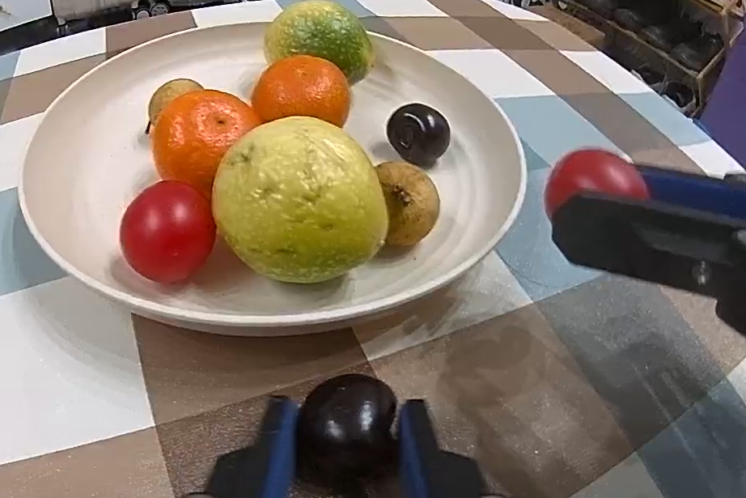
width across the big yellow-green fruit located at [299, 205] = 2.0 inches
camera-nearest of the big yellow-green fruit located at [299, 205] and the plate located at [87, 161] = the big yellow-green fruit
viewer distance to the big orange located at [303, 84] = 7.8 inches
